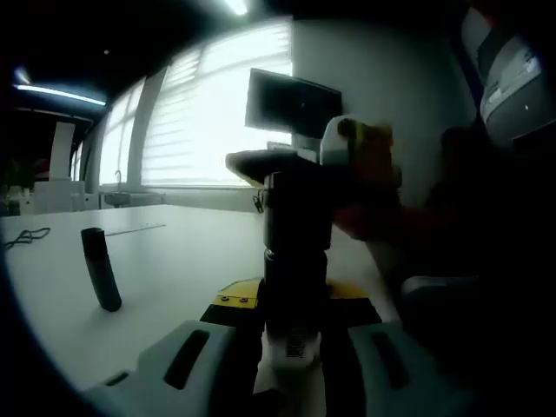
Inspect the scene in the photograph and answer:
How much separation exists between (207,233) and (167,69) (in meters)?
2.74

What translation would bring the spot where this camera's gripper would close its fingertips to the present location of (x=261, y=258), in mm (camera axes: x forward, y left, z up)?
(194, 39, -48)

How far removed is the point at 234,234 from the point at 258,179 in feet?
1.33

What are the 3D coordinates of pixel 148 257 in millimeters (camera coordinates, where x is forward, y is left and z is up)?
(251, 243, -97)

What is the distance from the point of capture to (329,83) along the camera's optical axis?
1.12 metres

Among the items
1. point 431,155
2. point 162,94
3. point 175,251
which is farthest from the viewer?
point 162,94

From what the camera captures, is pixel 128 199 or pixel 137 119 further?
pixel 137 119

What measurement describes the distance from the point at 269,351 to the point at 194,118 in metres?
1.90

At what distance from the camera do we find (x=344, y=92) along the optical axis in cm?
109.8

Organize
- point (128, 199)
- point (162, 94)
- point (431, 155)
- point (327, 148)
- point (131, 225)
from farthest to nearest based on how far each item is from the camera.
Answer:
1. point (162, 94)
2. point (128, 199)
3. point (431, 155)
4. point (131, 225)
5. point (327, 148)

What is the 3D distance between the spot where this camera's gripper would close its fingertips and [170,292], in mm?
151

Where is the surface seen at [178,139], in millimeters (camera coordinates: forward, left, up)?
(1563, 1071, 648)

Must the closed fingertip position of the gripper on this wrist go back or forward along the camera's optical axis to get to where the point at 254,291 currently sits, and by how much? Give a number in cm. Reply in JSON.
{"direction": "back", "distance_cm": 3.0}

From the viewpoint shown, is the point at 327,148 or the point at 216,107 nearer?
the point at 327,148

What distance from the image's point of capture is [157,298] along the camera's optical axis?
0.15m

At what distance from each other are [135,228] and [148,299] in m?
0.42

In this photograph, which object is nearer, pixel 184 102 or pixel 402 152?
pixel 402 152

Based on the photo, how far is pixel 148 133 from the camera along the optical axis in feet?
5.69

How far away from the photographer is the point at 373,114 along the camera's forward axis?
3.426ft

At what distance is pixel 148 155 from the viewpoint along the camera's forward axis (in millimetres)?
1722

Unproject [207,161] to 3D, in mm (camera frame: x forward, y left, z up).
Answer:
(1459, 663, 364)

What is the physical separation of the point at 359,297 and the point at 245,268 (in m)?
0.22

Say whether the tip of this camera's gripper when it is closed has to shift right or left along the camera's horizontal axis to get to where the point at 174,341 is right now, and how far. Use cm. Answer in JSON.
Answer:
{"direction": "left", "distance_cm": 3.8}

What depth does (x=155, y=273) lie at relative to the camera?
0.20 m

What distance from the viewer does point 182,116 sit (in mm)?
1551

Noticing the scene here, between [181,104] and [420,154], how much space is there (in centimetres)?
225.3

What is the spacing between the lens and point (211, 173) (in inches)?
57.05
